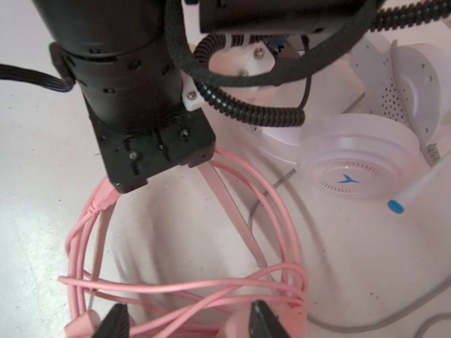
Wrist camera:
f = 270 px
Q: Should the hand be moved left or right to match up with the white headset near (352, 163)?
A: Should be right.
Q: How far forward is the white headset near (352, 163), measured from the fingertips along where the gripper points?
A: 13.1 centimetres forward.
